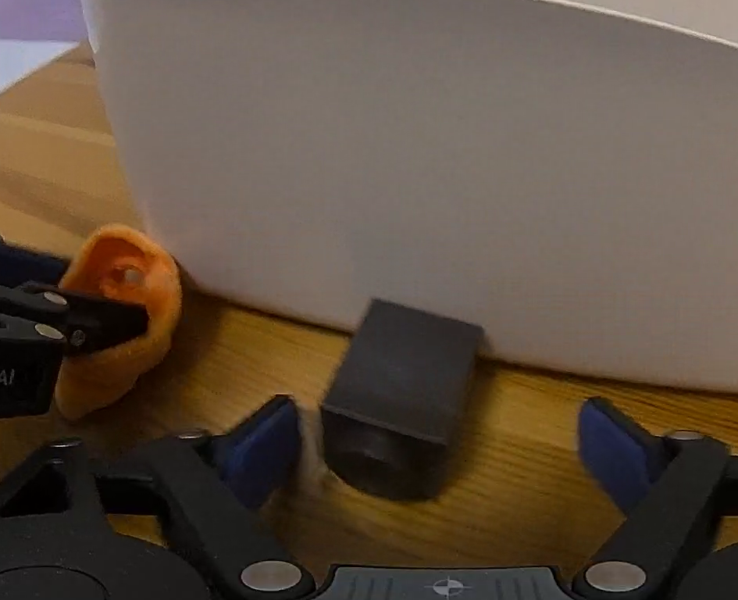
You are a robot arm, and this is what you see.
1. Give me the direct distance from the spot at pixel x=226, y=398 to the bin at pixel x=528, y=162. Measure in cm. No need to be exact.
11 cm
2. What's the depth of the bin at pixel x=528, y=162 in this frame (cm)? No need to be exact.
12 cm
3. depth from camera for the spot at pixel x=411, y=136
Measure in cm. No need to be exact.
12 cm
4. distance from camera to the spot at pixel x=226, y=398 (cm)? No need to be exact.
18 cm
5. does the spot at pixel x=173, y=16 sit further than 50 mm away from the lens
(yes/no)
yes
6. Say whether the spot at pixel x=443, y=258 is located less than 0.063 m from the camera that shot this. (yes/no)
no
